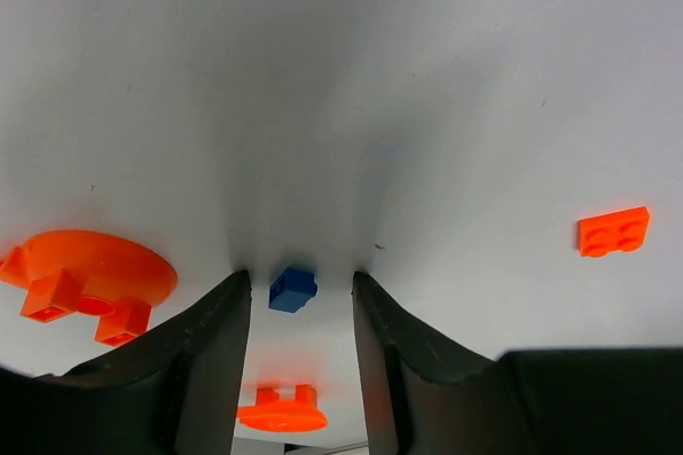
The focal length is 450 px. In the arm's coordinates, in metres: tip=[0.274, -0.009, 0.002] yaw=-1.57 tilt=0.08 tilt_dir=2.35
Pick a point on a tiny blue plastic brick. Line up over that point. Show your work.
Tiny blue plastic brick: pixel (295, 288)
Spot straight below the gripper: (300, 282)
Error right in the picture ~ -0.001 m
Error up in the picture ~ 0.006 m
Picture right, in the arm's axes = (cos(yaw), sin(yaw)) = (cos(-1.57), sin(-1.57)) = (0.001, -1.000)
Picture up, in the arm's axes = (-sin(yaw), cos(yaw)) = (1.000, 0.001)
Move = error right * picture right + error up * picture up = -0.001 * (0.001, -1.000) + 0.006 * (1.000, 0.001) = (0.006, 0.001) m
Goal = tip + move = (0.274, -0.009) + (0.006, 0.001) = (0.280, -0.008) m
Length of the move = sqrt(0.006**2 + 0.001**2) = 0.006 m
Lined up before the move (within 0.02 m)? 0.006 < 0.02, so yes
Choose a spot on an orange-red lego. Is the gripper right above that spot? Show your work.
Orange-red lego: pixel (620, 230)
Spot straight below the gripper: (300, 282)
Error right in the picture ~ 0.088 m
Error up in the picture ~ 0.032 m
Picture right, in the arm's axes = (cos(yaw), sin(yaw)) = (cos(-1.57), sin(-1.57)) = (0.001, -1.000)
Picture up, in the arm's axes = (-sin(yaw), cos(yaw)) = (1.000, 0.001)
Move = error right * picture right + error up * picture up = 0.088 * (0.001, -1.000) + 0.032 * (1.000, 0.001) = (0.032, -0.088) m
Goal = tip + move = (0.274, -0.009) + (0.032, -0.088) = (0.306, -0.097) m
Length of the move = sqrt(0.032**2 + (-0.088)**2) = 0.094 m
Lined up (within 0.02 m)? 0.094 >= 0.02, so no
